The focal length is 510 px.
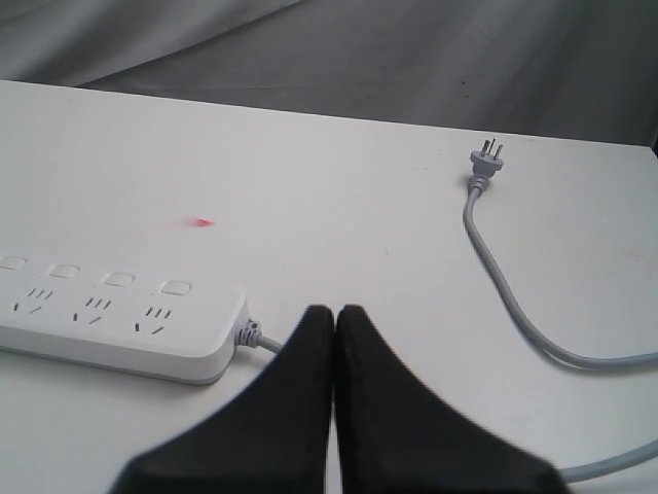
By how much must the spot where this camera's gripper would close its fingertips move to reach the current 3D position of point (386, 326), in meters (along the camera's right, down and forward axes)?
(0.040, 0.039, 0.243)

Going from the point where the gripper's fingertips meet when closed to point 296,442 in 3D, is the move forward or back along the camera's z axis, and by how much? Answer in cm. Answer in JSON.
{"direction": "back", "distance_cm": 5.9}

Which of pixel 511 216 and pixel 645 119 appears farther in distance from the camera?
pixel 645 119

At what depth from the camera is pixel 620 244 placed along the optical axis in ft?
1.51

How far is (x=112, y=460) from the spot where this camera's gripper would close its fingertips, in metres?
0.21

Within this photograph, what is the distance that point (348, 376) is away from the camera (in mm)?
88

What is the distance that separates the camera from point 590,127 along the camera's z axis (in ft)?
3.87

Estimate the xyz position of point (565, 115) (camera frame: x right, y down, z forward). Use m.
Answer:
(0.546, -0.253, 1.173)

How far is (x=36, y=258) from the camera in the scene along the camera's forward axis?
36.4cm

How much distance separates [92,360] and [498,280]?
298 millimetres

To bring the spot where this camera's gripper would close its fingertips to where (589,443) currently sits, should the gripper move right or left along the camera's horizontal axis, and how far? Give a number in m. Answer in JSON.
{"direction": "right", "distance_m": 0.149}

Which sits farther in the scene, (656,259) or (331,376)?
(656,259)

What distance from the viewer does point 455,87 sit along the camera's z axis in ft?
3.85

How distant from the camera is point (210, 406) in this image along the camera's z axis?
304mm

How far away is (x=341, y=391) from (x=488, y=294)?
32.3 cm

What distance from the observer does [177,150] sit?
0.58 metres

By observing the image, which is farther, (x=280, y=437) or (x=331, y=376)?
(x=331, y=376)

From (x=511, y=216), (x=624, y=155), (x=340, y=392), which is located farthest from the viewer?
(x=624, y=155)

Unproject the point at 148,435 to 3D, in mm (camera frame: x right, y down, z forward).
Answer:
(-100, 117, 286)

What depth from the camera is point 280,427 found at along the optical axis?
0.07 metres

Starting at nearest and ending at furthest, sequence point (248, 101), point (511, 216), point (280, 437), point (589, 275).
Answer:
point (280, 437)
point (589, 275)
point (511, 216)
point (248, 101)

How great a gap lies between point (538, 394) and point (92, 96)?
0.67 meters

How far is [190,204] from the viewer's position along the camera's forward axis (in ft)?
1.61

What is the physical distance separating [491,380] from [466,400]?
2.6cm

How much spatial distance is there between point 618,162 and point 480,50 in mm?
608

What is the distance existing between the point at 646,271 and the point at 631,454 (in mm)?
193

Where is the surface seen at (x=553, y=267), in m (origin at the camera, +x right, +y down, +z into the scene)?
(0.189, 0.034, 0.427)
